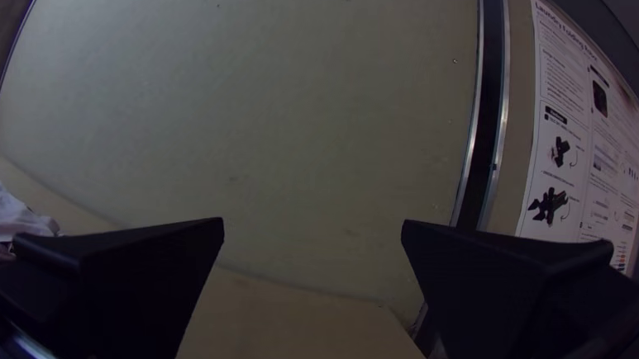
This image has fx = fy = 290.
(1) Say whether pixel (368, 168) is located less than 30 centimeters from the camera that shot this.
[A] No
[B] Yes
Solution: A
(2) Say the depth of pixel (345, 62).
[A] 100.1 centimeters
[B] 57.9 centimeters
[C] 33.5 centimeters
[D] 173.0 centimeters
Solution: B
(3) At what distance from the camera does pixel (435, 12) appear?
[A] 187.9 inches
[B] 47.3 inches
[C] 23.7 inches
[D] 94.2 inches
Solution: C
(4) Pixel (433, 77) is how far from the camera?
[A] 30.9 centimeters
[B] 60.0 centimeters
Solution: B
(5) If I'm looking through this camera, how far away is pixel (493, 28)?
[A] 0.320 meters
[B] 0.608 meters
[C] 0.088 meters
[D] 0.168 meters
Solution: B
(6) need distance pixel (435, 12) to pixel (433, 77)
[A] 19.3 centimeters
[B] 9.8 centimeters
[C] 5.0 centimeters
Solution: A
